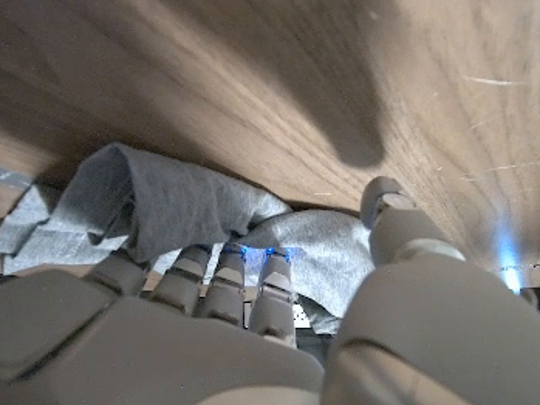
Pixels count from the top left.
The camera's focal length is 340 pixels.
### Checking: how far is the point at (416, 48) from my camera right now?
0.095 m

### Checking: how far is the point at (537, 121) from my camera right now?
0.127 m

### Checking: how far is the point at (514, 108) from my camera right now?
0.120 m

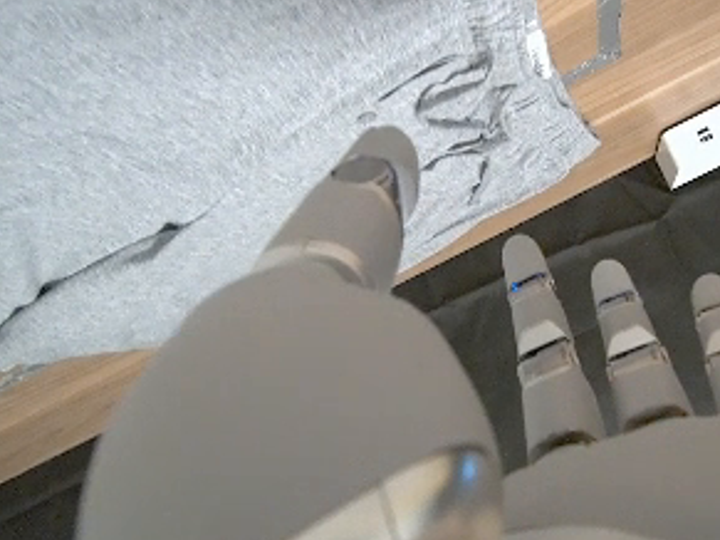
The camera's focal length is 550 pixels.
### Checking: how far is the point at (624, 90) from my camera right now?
0.446 m

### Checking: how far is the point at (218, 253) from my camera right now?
0.462 m

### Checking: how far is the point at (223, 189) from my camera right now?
0.392 m

